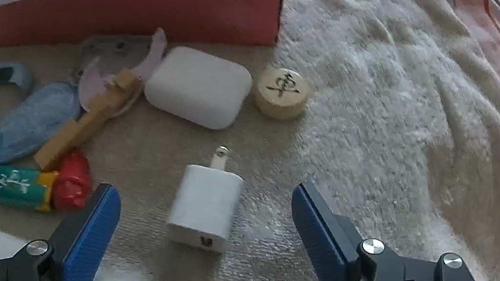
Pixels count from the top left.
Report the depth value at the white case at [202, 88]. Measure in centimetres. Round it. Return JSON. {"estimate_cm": 16}
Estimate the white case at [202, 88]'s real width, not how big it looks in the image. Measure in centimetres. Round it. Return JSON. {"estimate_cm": 5}
